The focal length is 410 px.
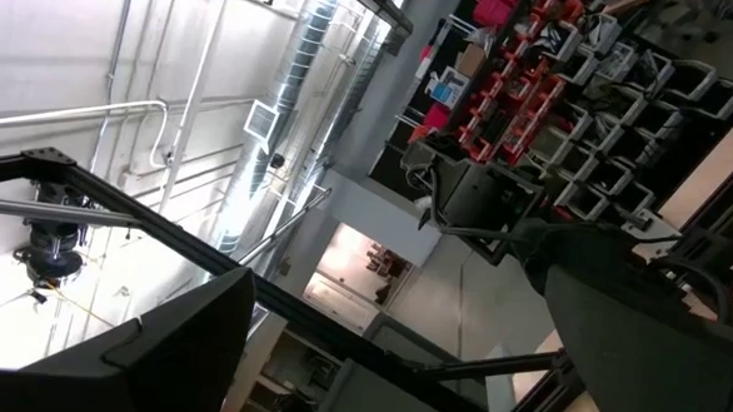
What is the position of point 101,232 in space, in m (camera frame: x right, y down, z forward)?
(-1.868, 0.186, 2.789)

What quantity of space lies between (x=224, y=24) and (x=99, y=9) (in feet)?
3.422

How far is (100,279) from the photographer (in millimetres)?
3008

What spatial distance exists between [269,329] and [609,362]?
4.573 meters

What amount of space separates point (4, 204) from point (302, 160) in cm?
433.5

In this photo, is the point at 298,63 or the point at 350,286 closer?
the point at 298,63

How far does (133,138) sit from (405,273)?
127.21 inches

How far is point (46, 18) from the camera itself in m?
1.903

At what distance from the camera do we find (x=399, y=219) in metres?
4.951

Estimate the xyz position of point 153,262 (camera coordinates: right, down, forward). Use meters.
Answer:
(-1.914, 0.506, 3.558)

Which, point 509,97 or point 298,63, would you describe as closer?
point 509,97

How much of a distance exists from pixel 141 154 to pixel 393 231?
2.911m

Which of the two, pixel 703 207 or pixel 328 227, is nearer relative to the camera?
pixel 703 207

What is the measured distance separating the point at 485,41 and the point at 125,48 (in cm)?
208.3

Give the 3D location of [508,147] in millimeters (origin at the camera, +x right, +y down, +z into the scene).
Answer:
(757, -313, 2168)

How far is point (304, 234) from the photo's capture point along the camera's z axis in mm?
5202

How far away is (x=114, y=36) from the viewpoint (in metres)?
2.294

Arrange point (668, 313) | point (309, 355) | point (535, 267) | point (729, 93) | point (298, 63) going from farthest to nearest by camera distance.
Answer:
point (309, 355) → point (298, 63) → point (729, 93) → point (535, 267) → point (668, 313)

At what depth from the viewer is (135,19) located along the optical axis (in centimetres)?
235.8

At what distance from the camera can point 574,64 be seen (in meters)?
1.943

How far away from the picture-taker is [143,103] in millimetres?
2665

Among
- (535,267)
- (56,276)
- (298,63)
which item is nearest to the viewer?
(535,267)

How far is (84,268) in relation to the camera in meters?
2.814
